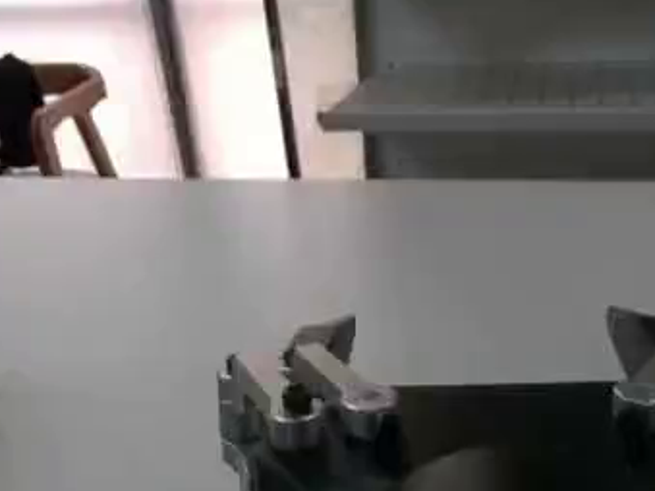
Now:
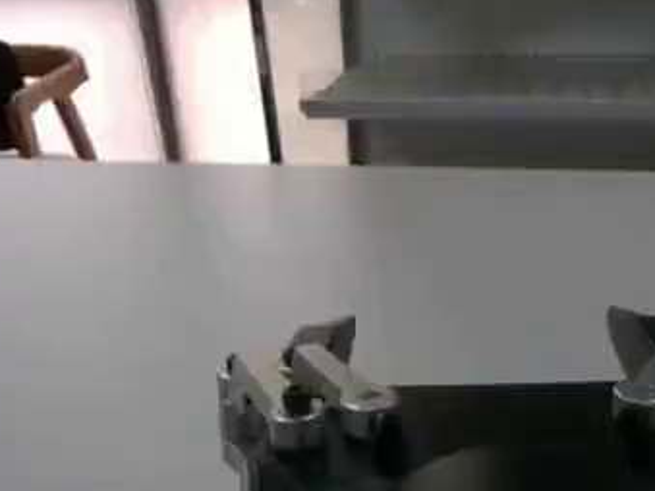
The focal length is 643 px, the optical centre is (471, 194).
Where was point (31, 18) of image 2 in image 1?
[50, 36]
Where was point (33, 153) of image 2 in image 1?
[55, 171]
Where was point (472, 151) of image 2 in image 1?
[488, 161]
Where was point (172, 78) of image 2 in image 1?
[189, 93]
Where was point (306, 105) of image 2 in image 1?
[322, 118]
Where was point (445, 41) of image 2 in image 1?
[459, 51]
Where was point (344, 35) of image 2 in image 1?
[359, 48]
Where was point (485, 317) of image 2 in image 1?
[516, 334]
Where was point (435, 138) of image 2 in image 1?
[451, 148]
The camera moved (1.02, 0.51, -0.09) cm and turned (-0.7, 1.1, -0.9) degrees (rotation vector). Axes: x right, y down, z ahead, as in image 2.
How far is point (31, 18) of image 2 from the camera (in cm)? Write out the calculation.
Same point in image 1: (50, 36)
Lens distortion: small
With the camera's turn undone = (50, 36) rotated by (0.7, -1.1, 0.9) degrees = (33, 19)
Disparity in x = 33 - 31 = 2 px, too small to triangulate
Depth by eye ≈ 194.8 cm
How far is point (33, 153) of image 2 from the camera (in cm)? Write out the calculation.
Same point in image 1: (55, 171)
Lens distortion: small
With the camera's turn undone = (55, 171) rotated by (0.7, -1.1, 0.9) degrees = (38, 156)
Disparity in x = 38 - 33 = 5 px, too small to triangulate
Depth by eye ≈ 143.7 cm
